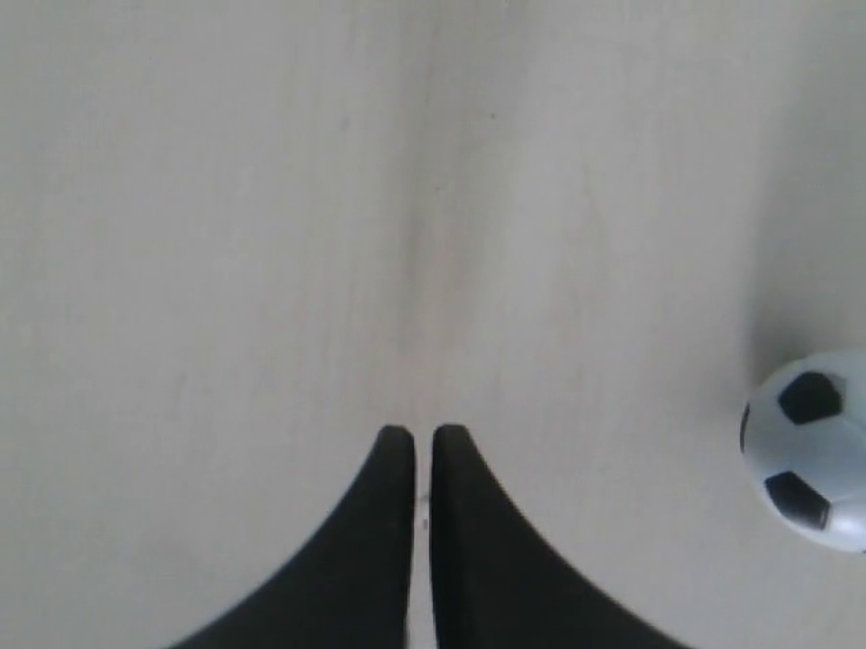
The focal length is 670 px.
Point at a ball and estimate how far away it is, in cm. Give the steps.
Location: (804, 418)
Opposite edges: (803, 360), (803, 536)
Apparent size = 536 - 360 = 176 px
True size ~ 3.0 cm
Depth = focal length * true size / apparent size = 670 * 3.0 / 176 = 11.4 cm
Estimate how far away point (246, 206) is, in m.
0.128
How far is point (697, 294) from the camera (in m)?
0.135
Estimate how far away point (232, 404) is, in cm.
13.6
